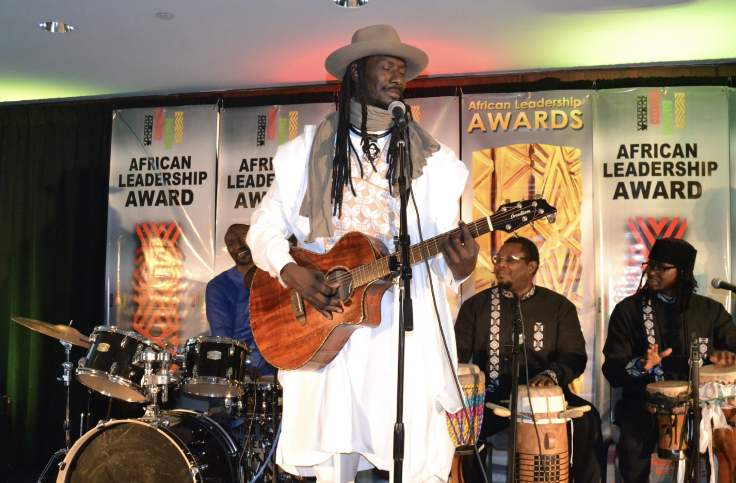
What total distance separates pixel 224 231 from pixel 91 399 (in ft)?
6.88

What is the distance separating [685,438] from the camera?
13.1ft

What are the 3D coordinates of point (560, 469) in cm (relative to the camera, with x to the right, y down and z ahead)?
(111, 131, 413)

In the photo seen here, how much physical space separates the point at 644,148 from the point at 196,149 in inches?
157

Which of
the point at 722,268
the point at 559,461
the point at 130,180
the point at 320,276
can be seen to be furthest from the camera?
the point at 130,180

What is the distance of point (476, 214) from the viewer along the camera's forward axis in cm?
612

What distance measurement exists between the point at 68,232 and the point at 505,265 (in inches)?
173

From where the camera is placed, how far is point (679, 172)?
19.3 feet

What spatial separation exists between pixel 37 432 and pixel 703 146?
660 centimetres

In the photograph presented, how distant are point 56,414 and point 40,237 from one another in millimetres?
1738

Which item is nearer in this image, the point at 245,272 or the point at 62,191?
the point at 245,272

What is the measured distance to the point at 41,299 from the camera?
7.15m

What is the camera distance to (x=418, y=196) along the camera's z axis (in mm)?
2872

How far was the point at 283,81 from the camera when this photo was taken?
672 cm

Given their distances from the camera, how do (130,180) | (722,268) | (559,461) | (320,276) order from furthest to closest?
(130,180) → (722,268) → (559,461) → (320,276)

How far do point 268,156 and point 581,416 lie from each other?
3.60 metres

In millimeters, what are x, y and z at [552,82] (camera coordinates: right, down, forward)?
(1594, -1371, 6208)

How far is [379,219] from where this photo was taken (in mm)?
2961

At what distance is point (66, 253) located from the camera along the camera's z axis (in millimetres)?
7178

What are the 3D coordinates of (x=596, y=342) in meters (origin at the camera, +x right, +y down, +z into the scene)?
(1.86, 0.82, 5.85)

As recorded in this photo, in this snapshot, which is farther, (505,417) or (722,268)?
(722,268)

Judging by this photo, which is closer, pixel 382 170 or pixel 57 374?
pixel 382 170

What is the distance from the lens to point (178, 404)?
5.82m
